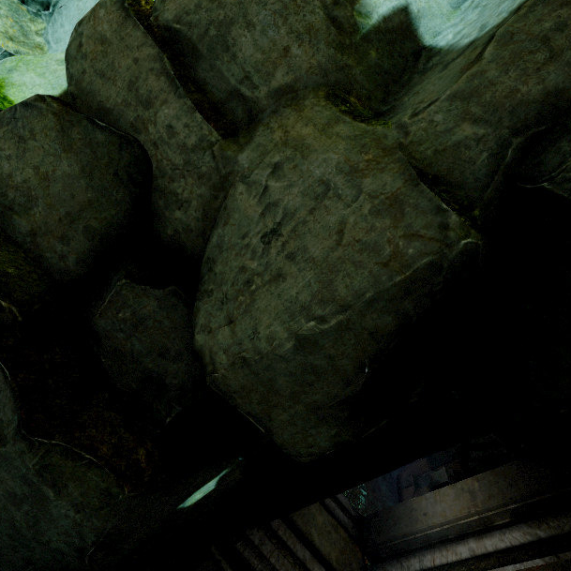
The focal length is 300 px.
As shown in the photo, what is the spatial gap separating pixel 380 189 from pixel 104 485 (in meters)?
2.16

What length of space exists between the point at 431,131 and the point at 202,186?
1265 mm

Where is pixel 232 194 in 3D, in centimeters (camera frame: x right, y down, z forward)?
(-30, -52, 173)

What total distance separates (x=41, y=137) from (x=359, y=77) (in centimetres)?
202

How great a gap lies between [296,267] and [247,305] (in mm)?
362

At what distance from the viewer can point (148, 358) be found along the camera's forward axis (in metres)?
2.02

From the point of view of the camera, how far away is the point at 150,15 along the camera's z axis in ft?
6.14

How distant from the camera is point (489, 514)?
4007 mm

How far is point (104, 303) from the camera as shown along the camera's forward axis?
6.56 ft

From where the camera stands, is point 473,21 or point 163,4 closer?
point 473,21

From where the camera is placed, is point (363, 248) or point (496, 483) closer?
point (363, 248)

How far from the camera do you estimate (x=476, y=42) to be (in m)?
1.40

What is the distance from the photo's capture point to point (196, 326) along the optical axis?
184cm

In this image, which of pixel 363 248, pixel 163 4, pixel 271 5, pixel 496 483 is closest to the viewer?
pixel 363 248

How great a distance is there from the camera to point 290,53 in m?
1.69

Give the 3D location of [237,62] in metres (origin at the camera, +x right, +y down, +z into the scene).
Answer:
(-0.28, -1.31, 1.76)

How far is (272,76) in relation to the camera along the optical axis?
173 centimetres

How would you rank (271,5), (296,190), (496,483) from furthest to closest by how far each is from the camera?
(496,483)
(271,5)
(296,190)

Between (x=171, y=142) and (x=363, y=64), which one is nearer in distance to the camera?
(x=363, y=64)

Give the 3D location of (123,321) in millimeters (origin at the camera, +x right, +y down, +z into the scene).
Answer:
(-1090, 239, 2000)

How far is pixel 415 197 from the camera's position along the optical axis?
128 cm

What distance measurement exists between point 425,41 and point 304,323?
1.69 meters

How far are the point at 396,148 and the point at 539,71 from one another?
21.9 inches
